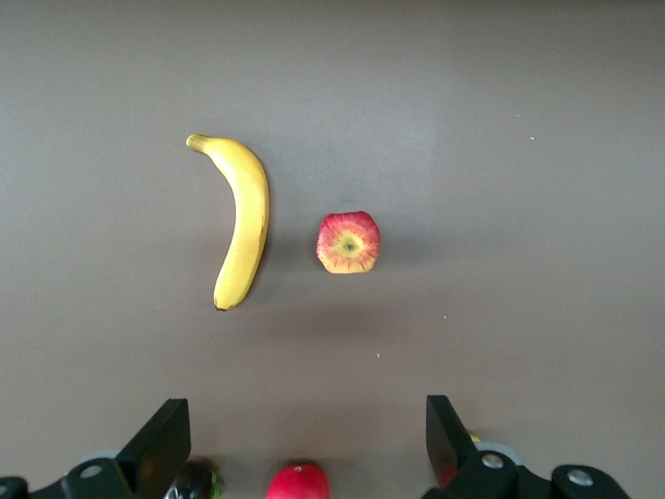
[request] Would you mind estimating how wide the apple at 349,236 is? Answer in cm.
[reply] Approximately 6.1 centimetres.
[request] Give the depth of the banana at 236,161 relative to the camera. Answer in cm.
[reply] Approximately 41.0 centimetres.
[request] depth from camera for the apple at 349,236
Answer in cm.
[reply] Approximately 39.3 centimetres.
